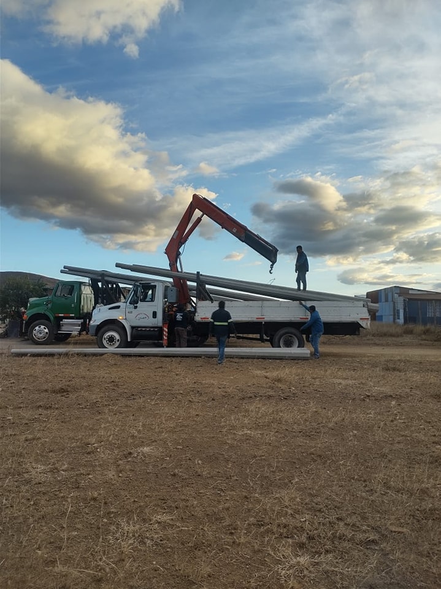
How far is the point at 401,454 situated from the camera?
529cm

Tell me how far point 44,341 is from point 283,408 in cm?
1250

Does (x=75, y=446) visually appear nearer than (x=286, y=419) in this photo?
Yes

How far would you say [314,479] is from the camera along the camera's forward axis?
4.55 m

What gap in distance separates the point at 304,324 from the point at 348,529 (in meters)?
11.6

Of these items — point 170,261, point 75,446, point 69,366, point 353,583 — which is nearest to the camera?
point 353,583

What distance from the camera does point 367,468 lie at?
4859 mm

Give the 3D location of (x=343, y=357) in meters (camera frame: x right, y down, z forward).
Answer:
(3.92, 2.01, 14.54)

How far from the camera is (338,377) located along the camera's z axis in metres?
10.2

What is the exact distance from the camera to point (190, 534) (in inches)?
139

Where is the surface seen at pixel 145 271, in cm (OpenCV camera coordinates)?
(-283, -87, 1723)

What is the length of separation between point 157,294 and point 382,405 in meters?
9.34

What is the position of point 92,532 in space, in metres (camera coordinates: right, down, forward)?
(-1.00, 1.86, 3.55)

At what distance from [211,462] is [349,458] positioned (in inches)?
62.0

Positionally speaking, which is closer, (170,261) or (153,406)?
(153,406)

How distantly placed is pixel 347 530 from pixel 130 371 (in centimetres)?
785

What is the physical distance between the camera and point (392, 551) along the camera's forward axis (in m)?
3.35

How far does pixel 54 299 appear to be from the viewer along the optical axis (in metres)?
17.5

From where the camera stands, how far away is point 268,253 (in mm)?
17016

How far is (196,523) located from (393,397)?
5.63m

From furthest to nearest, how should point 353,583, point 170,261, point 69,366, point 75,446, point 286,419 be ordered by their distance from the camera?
point 170,261, point 69,366, point 286,419, point 75,446, point 353,583

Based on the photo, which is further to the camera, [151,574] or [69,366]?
[69,366]

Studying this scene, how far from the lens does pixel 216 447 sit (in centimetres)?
545
